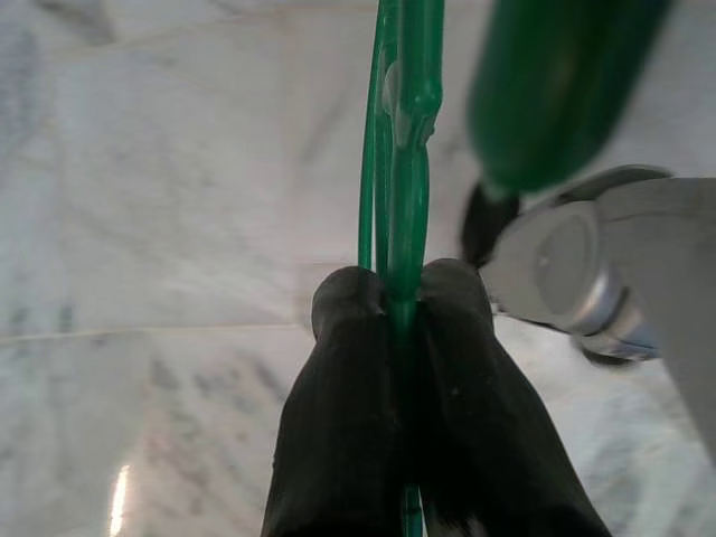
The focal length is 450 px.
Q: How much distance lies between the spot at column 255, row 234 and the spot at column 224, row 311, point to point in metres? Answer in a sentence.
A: As the crow flies, the spot at column 255, row 234 to the spot at column 224, row 311 is 0.122 m.
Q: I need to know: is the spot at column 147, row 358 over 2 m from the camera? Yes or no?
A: no
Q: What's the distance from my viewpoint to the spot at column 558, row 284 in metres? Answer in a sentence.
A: The spot at column 558, row 284 lies at roughly 0.253 m from the camera.
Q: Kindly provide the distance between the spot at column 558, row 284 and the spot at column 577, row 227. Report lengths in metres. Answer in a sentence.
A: The distance of the spot at column 558, row 284 from the spot at column 577, row 227 is about 0.034 m.
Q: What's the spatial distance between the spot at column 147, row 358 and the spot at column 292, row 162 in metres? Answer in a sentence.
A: Between the spot at column 147, row 358 and the spot at column 292, row 162, the distance is 0.365 m.
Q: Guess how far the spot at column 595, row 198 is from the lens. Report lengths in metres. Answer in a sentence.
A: The distance from the camera to the spot at column 595, row 198 is 0.268 m.
